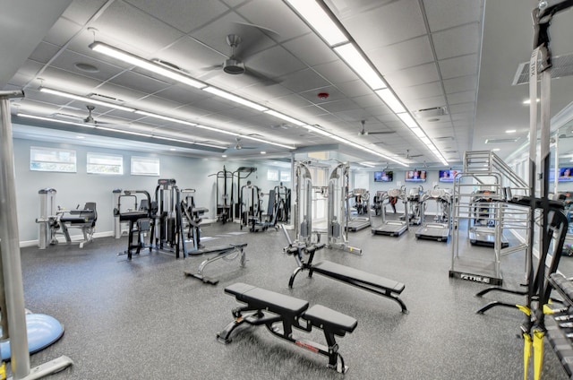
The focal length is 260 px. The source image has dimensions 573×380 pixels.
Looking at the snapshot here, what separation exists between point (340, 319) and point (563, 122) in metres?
5.44

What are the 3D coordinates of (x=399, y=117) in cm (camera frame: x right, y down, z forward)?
(245, -156, 568)

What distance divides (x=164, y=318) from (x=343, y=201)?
468 cm

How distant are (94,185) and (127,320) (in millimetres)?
6615

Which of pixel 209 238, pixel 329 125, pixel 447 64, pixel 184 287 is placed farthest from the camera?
pixel 209 238

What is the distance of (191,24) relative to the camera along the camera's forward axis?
2.60 metres

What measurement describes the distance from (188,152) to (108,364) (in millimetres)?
8336

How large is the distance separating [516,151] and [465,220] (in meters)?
4.33

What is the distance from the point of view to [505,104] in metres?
4.15

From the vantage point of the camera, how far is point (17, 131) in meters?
6.11

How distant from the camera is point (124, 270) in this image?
4738 mm

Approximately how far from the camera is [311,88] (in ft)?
13.6

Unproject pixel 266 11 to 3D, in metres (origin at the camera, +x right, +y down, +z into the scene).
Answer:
(-0.18, -1.62, 2.39)

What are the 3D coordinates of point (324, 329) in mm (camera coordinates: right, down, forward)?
(311, 1138, 2146)

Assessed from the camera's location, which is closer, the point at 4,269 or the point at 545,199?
the point at 545,199

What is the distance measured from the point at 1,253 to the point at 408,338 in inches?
137

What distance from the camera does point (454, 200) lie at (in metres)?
4.39

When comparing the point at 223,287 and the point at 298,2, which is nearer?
the point at 298,2

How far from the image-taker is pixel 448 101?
15.3 feet

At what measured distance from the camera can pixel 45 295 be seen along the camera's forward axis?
11.8 ft

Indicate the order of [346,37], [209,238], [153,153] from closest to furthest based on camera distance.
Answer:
[346,37], [209,238], [153,153]

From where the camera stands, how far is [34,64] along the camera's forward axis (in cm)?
339

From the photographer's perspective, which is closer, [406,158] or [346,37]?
[346,37]
